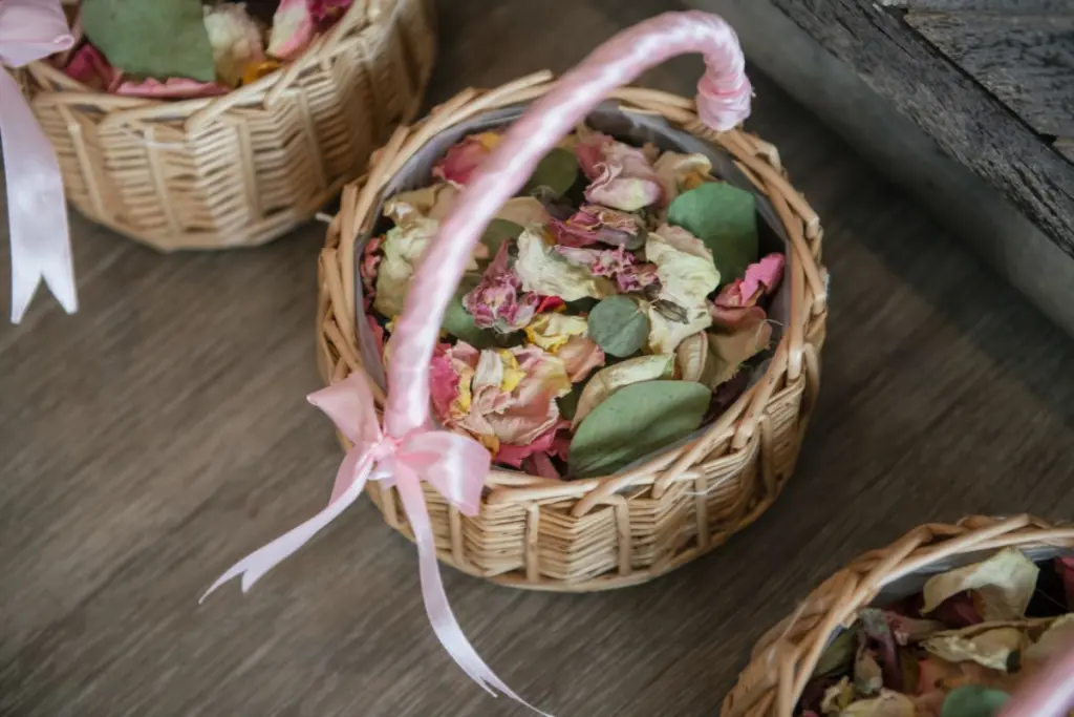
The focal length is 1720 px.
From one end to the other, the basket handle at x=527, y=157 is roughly 0.16 m.
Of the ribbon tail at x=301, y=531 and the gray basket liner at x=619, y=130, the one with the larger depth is the gray basket liner.
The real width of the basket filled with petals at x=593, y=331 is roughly 0.19 m.
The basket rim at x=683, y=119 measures 0.18 m across.
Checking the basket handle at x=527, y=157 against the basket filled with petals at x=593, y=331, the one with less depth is the basket handle.
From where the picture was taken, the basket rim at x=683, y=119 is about 0.66 m away.
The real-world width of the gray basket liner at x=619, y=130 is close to 0.15 m.
